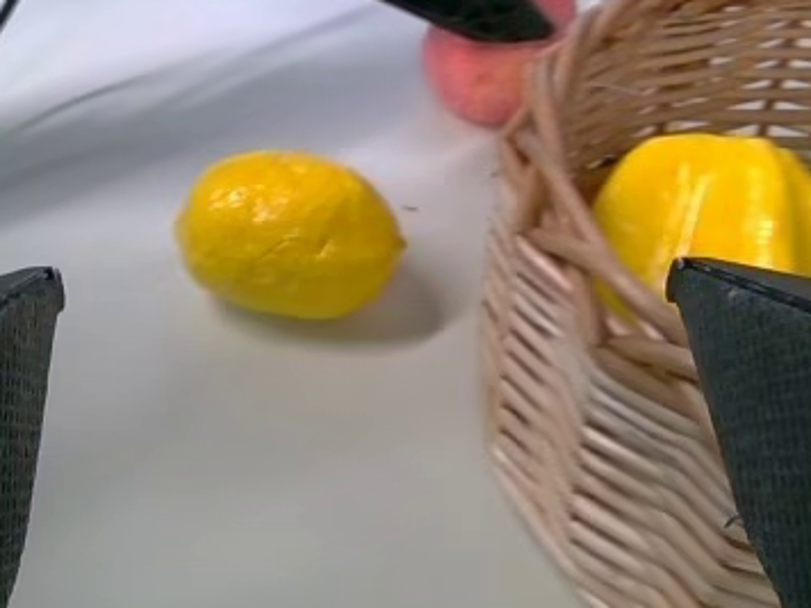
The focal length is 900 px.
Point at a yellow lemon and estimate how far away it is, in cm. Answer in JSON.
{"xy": [285, 233], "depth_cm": 27.0}
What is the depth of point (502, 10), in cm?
32.5
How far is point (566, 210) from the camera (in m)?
0.191
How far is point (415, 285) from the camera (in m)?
0.310
